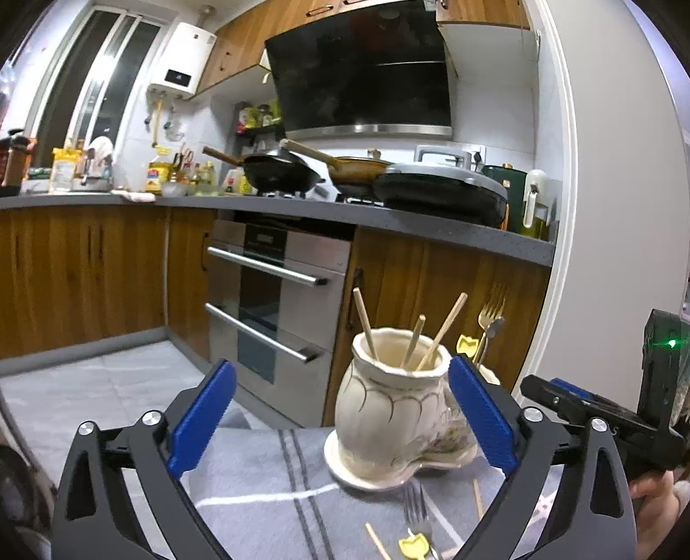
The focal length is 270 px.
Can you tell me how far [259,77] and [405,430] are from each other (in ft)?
5.373

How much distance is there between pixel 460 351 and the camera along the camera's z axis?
28.7 centimetres

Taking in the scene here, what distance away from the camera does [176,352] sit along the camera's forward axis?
1181 mm

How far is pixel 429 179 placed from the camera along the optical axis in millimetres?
473

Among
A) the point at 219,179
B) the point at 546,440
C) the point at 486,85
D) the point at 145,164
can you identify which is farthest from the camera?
the point at 219,179

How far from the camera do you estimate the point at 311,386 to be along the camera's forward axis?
2.403ft

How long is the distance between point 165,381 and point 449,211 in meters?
1.232

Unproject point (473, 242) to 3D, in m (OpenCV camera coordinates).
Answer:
(0.238, -0.070, 0.463)

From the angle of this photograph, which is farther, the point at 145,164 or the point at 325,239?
the point at 145,164

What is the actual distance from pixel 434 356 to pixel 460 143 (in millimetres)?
1043

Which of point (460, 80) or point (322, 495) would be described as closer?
point (322, 495)

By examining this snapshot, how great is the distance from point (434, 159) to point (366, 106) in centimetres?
68.1

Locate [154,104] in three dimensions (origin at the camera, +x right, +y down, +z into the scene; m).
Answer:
(-1.250, -1.168, 1.178)

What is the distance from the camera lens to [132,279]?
103.0cm

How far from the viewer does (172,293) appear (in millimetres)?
1164

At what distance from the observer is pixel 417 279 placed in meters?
0.554

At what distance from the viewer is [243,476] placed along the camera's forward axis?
0.658 ft

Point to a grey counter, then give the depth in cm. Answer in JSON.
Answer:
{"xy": [431, 232], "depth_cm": 50.3}
